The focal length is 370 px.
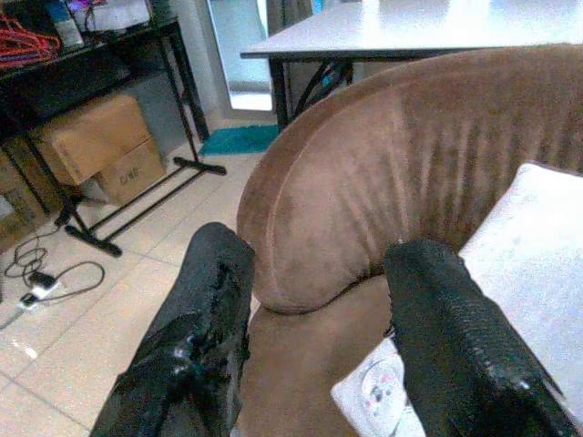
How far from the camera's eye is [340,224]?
0.606 m

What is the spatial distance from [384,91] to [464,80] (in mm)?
122

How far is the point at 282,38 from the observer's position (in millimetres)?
928

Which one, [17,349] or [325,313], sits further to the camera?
[17,349]

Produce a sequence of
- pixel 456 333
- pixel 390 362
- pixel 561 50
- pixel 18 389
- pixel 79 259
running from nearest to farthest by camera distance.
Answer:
pixel 456 333 → pixel 390 362 → pixel 561 50 → pixel 18 389 → pixel 79 259

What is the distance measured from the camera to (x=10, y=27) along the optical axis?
3.666 ft

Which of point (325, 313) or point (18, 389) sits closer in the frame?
point (325, 313)

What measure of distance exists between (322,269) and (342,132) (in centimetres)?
22.8

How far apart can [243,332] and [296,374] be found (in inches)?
21.20

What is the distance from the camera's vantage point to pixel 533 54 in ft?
1.815

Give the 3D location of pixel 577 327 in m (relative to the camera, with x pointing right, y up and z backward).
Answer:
(0.240, -0.094, -0.308)

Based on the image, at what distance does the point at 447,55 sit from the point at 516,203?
0.322 metres

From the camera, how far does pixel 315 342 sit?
0.603 meters

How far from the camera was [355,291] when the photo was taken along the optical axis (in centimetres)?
67.4

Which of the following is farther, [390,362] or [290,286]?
[290,286]

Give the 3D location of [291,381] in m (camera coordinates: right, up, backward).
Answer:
(0.000, -0.255, -0.561)

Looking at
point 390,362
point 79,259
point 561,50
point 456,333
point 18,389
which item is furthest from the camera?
point 79,259

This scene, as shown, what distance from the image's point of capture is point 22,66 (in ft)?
3.859

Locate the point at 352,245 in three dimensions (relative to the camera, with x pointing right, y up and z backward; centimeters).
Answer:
(10.5, -5.2, -63.2)

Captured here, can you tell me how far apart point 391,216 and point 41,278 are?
123.9cm

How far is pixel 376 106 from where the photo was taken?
606 millimetres

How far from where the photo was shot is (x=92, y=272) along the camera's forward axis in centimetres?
134.7

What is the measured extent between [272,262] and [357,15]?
0.795m
